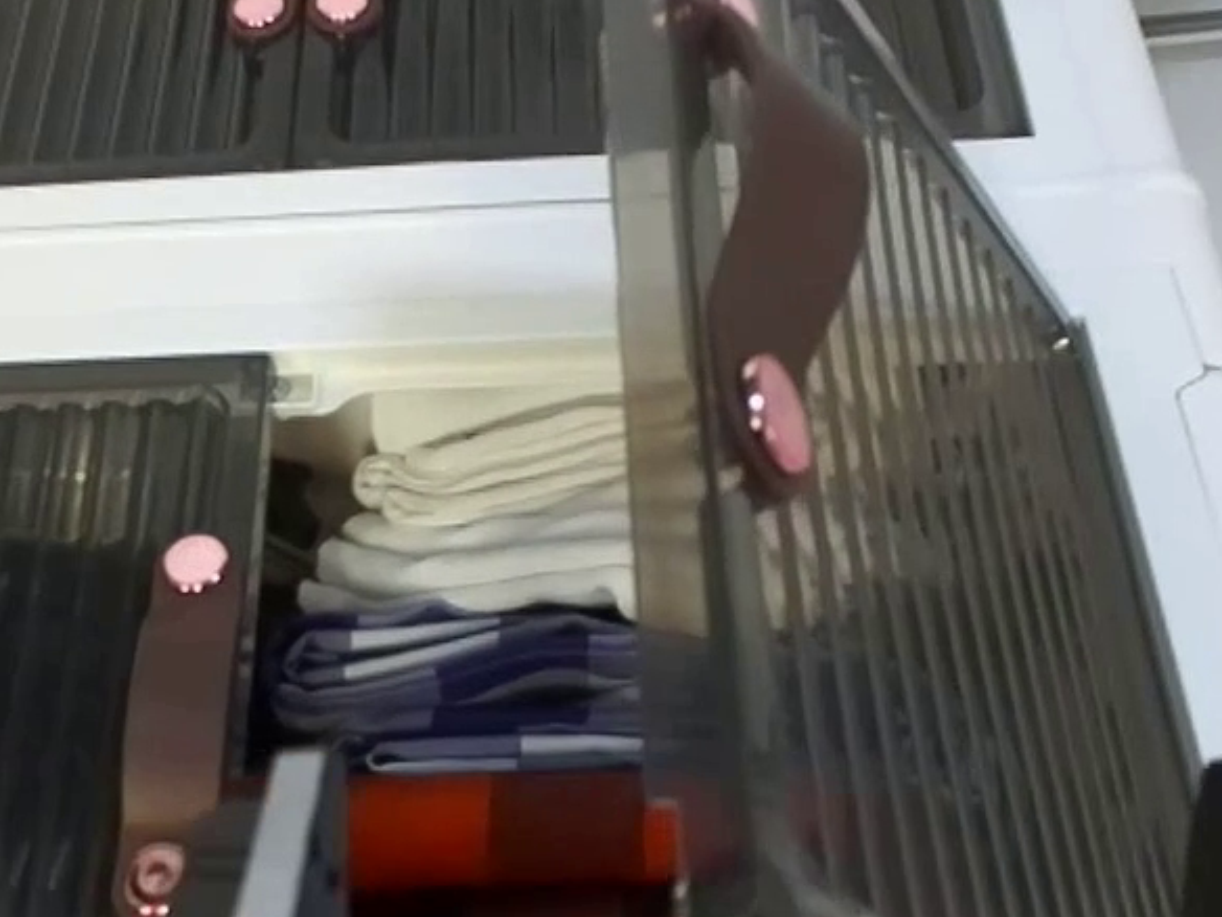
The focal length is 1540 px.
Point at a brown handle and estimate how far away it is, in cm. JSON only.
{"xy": [191, 627], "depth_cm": 32.9}
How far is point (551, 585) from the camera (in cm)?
42.0
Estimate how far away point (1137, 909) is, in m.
0.256
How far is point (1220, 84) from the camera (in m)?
0.819
